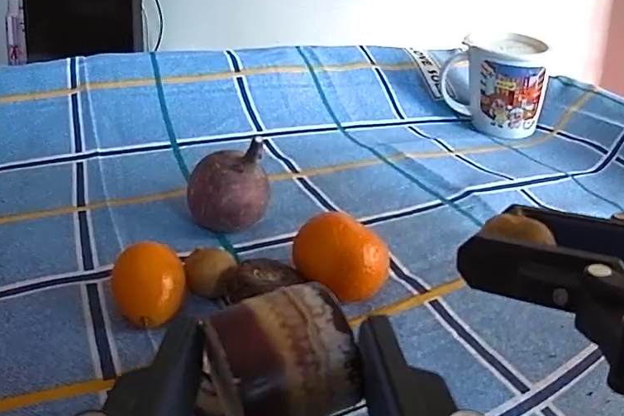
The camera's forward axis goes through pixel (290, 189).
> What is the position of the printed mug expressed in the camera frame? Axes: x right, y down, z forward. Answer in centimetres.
(22.2, -13.2, 44.7)
